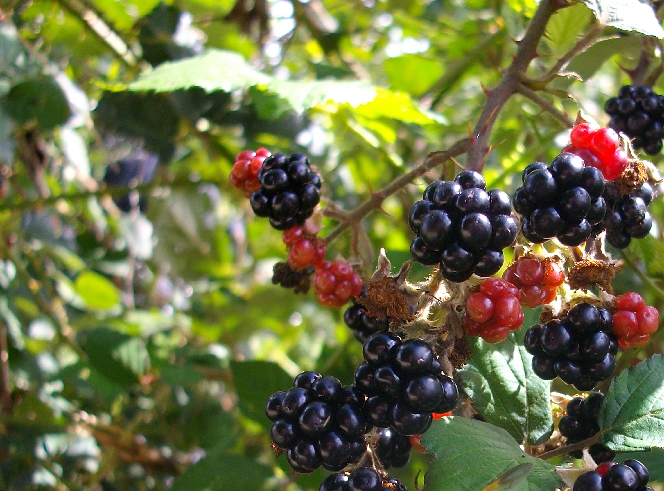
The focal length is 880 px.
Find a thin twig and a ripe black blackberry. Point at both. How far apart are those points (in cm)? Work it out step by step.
Thin twig: at (398, 186), depth ~ 17.8 cm
Ripe black blackberry: at (463, 227), depth ~ 14.8 cm
Offset across the image ~ 1.2 cm
Depth offset = 17.8 - 14.8 = 3.0 cm
Straight-line distance = sqrt(offset across the image**2 + depth offset**2) = sqrt(1.2**2 + 3.0**2) = 3.2 cm
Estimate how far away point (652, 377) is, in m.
0.162
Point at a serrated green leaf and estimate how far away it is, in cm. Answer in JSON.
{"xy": [508, 388], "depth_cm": 16.7}
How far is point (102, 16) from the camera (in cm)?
28.8
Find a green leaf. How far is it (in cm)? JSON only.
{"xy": [202, 73], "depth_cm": 21.6}
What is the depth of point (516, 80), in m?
0.176
